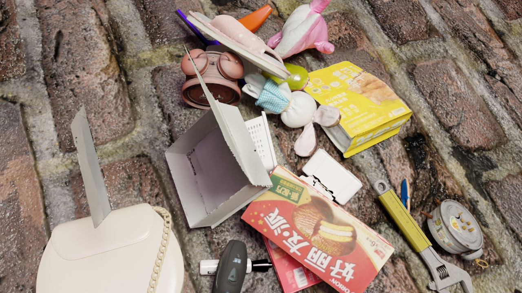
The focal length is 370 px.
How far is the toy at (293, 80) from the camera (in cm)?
82.6
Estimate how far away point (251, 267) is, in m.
0.645
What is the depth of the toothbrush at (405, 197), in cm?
76.2
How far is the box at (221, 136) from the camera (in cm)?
56.5
